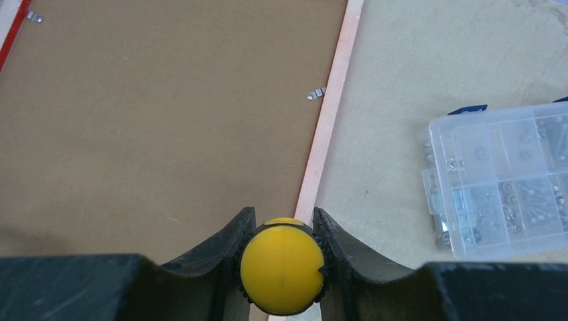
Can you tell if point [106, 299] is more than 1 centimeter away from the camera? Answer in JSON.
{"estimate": true}

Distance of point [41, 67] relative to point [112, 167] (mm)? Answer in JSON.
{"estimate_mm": 121}

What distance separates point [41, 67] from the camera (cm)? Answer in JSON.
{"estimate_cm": 27.7}

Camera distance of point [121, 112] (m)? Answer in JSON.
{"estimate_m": 0.277}

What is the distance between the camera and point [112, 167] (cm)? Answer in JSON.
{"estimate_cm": 27.0}

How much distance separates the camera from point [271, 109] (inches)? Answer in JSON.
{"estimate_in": 11.3}

